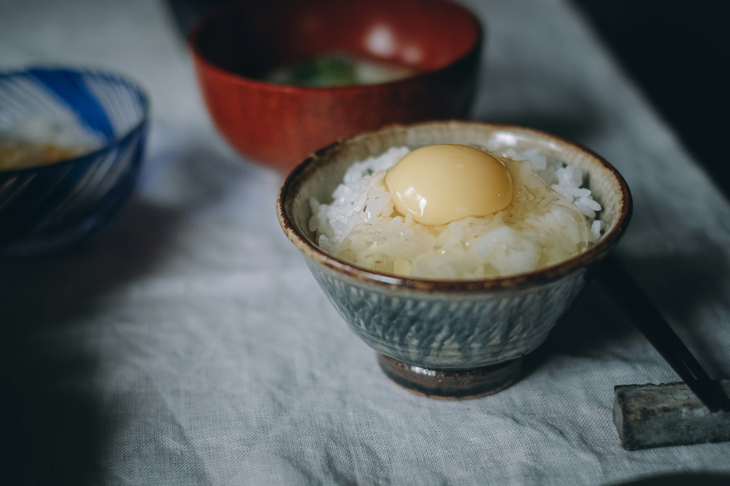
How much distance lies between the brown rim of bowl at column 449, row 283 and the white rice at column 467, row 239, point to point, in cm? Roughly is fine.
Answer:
3cm
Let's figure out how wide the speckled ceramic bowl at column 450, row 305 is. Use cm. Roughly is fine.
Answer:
10cm
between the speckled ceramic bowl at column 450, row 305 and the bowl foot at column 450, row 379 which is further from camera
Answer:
The bowl foot
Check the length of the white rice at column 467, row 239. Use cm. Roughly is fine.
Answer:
10cm
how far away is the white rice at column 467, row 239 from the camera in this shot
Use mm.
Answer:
278mm
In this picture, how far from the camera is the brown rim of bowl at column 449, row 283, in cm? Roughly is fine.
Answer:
25cm
